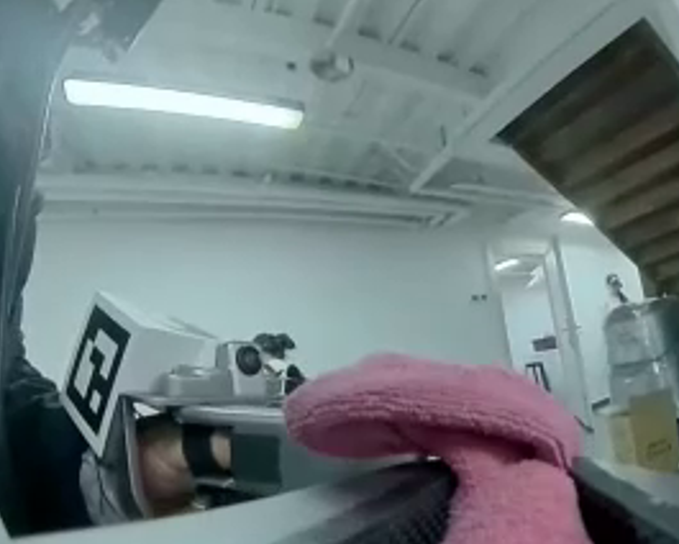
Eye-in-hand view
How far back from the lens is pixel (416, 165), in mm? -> about 3036 mm
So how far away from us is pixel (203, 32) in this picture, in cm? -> about 171.7 cm
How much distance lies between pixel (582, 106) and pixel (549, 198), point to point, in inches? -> about 55.3 in
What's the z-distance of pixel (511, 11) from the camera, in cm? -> about 169.5 cm
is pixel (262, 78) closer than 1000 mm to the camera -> no
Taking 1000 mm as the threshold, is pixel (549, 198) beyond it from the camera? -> yes
